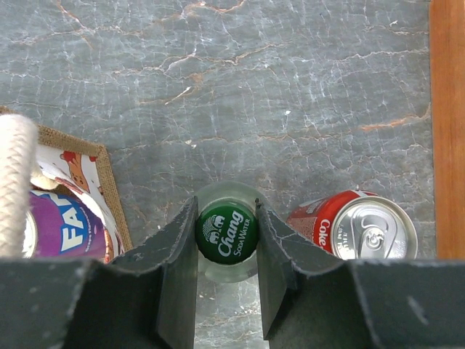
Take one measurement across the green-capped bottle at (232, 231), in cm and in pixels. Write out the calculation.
Physical size ≈ 2.2 cm
Endpoints: (195, 231), (258, 231)
Apparent size = 258 - 195 = 63 px
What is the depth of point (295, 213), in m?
0.26
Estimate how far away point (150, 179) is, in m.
0.29
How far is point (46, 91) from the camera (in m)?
0.30
